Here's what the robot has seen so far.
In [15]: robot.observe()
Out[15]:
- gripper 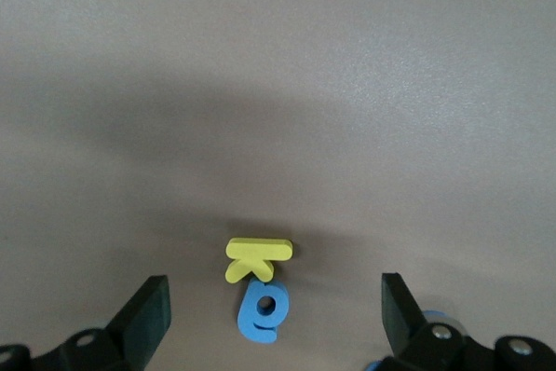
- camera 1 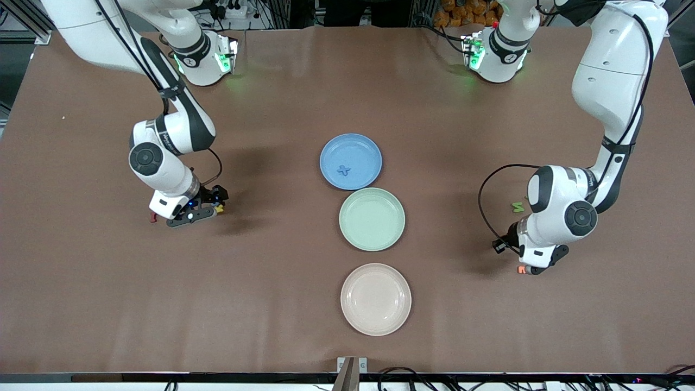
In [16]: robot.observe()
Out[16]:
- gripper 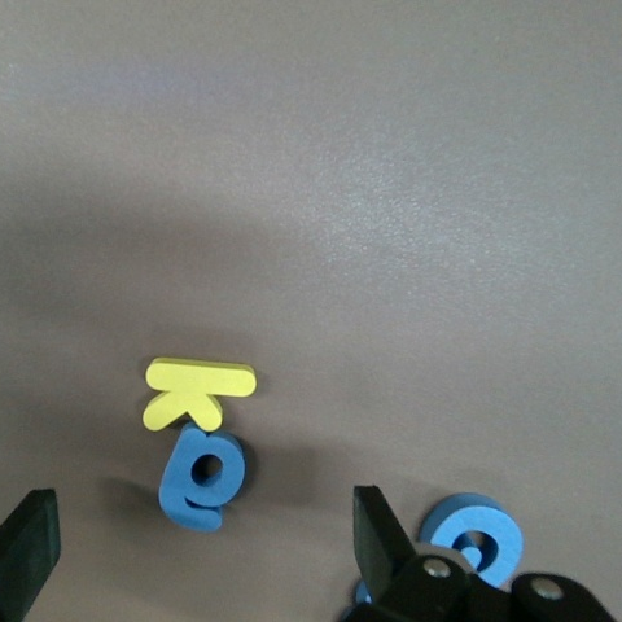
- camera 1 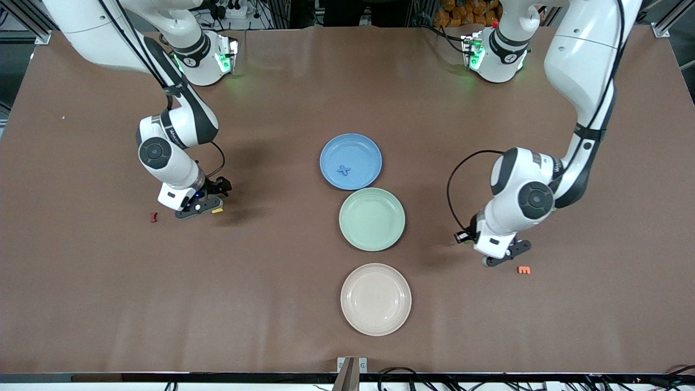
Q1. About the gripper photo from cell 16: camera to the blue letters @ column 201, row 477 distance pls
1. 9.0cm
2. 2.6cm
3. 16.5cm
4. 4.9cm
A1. 3. 16.5cm

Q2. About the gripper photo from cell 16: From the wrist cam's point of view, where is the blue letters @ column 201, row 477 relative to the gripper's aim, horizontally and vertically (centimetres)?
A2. Left by 0.2cm, up by 0.5cm.

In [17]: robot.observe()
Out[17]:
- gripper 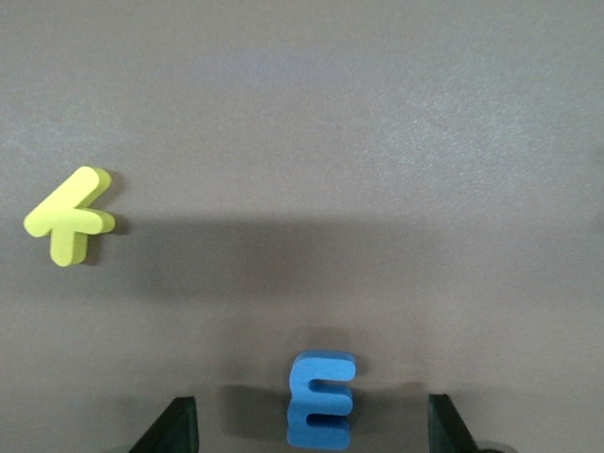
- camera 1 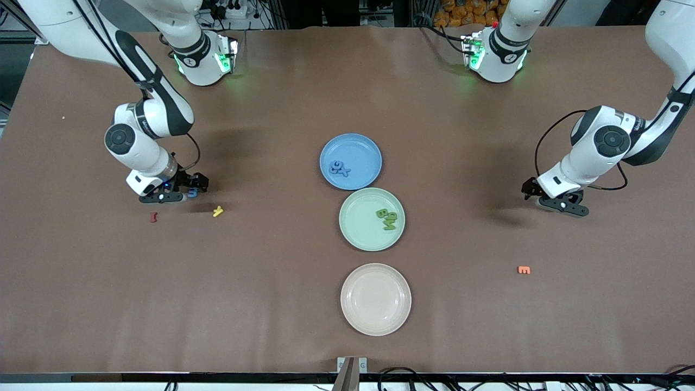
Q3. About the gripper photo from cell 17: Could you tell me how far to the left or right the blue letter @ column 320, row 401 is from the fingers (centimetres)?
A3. Right by 0.3cm.

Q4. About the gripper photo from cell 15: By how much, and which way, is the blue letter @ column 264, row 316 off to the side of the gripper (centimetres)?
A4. Left by 0.8cm.

